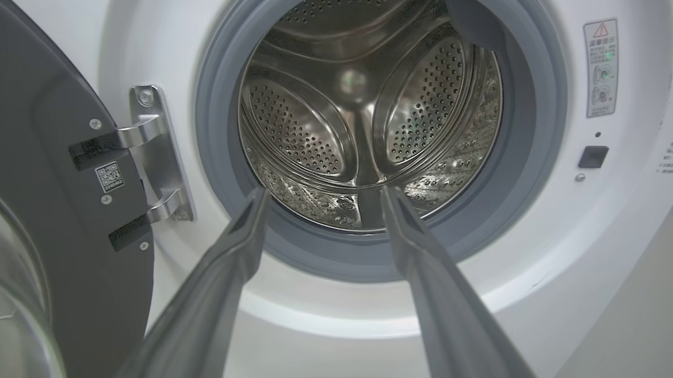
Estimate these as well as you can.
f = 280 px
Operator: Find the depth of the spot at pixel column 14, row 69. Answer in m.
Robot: The camera is 0.147 meters from the spot at pixel column 14, row 69.
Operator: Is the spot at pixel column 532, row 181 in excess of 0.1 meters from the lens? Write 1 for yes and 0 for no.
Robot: 1
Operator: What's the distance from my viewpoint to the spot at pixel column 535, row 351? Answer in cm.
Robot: Approximately 41.1 centimeters.
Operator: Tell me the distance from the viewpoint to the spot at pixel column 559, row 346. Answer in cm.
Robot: Maybe 40.6 centimeters.
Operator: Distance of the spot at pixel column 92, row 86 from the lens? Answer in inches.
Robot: Depth: 8.7 inches.
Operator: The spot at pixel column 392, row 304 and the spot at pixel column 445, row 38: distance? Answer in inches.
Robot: About 20.4 inches apart.
